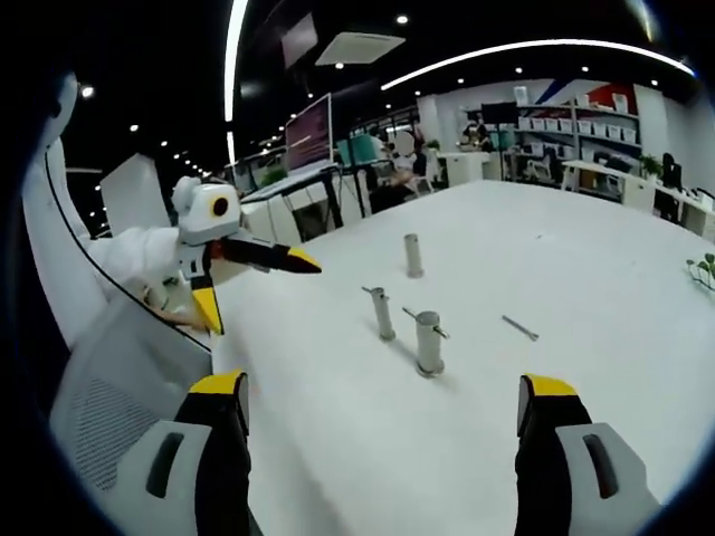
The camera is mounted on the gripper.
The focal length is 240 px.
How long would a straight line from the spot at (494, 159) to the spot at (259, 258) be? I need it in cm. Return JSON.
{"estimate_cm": 410.0}
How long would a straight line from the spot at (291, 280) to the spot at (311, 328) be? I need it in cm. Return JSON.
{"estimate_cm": 16.7}
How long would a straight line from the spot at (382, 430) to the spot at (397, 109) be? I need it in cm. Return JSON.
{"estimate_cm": 635.4}
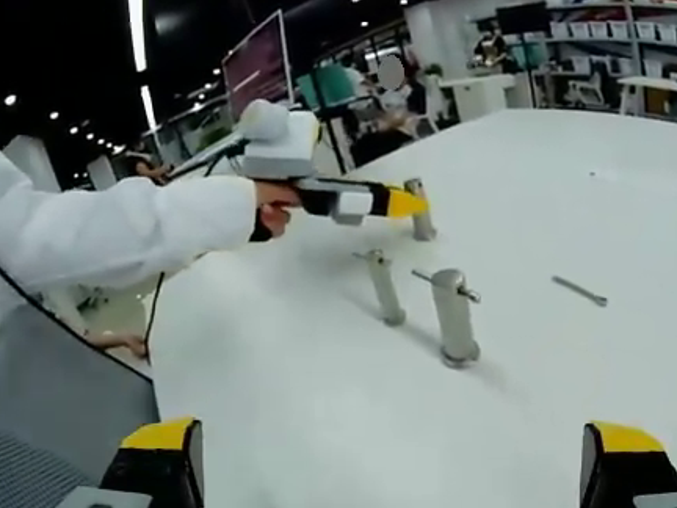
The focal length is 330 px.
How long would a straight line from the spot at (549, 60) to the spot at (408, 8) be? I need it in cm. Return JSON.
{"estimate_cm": 254.8}
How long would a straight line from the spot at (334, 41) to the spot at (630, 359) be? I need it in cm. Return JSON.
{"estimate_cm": 208.1}
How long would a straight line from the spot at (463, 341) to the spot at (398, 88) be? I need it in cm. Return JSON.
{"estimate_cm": 255.8}
